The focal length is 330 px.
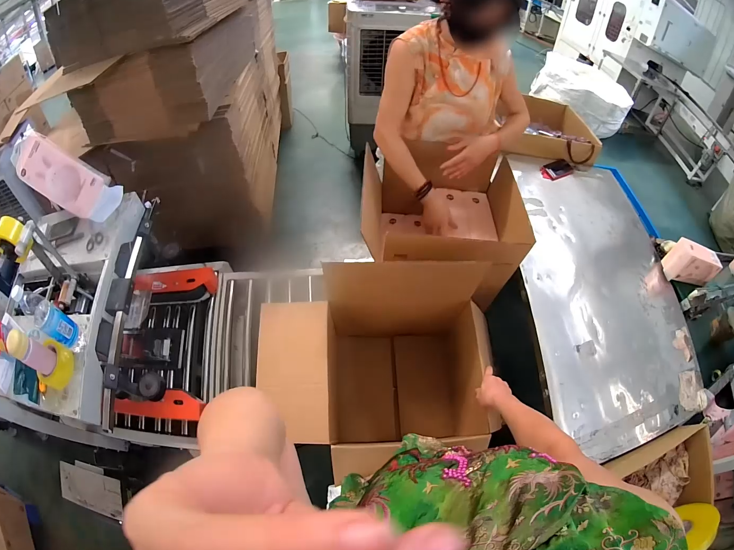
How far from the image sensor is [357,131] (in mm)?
2097

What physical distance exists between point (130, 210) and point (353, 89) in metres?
1.434

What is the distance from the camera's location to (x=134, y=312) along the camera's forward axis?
0.741 m

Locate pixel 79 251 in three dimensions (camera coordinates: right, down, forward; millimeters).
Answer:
(-877, -62, 704)

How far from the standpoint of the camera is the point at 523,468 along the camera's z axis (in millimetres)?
252

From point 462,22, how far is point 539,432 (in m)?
0.909

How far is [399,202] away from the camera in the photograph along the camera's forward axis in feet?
3.548

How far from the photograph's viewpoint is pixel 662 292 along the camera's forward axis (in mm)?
815

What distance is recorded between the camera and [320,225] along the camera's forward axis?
6.132 feet

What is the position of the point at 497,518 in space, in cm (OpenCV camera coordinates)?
(10.8, 20.5, 20.0)

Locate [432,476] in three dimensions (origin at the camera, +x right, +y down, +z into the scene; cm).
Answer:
(6.3, 20.0, 27.5)

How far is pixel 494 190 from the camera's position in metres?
0.969

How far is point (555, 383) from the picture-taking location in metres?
0.682

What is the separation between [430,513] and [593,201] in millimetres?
1304

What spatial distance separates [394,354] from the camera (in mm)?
983

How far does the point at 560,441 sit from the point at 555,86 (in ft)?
11.151
